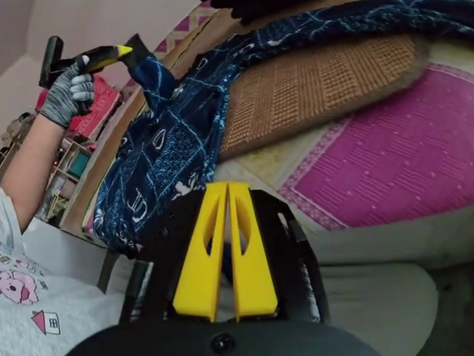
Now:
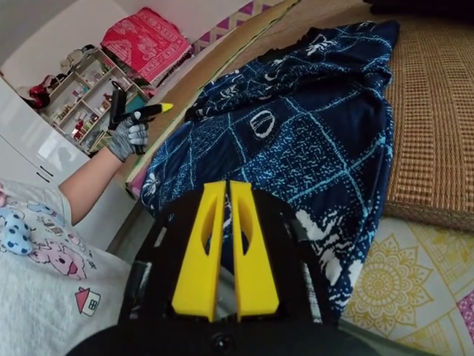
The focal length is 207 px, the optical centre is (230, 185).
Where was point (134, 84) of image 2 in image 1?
[74, 142]
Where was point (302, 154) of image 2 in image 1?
[180, 149]
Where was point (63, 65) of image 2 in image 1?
[4, 138]
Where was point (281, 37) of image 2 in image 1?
[182, 68]
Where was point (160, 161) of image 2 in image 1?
[103, 197]
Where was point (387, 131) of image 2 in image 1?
[221, 110]
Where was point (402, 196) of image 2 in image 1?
[230, 145]
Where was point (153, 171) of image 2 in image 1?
[99, 207]
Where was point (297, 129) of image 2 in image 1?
[176, 134]
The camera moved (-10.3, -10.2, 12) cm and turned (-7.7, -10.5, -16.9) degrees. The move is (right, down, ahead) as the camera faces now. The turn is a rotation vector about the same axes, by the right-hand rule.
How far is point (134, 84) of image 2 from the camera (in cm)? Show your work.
Same point in image 1: (74, 142)
Lens distortion: too large to triangulate
Estimated depth ≈ 278.3 cm
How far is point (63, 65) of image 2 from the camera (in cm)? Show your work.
Same point in image 1: (4, 138)
Lens distortion: too large to triangulate
Estimated depth ≈ 214.1 cm
